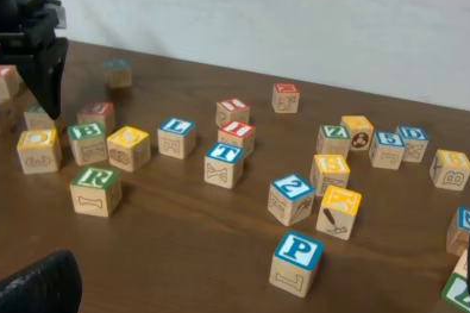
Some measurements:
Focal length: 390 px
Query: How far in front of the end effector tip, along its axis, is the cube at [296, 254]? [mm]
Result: 146 mm.
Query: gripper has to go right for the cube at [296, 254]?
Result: Yes.
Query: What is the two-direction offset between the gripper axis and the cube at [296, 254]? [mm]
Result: Right: 17 mm, down: 115 mm.
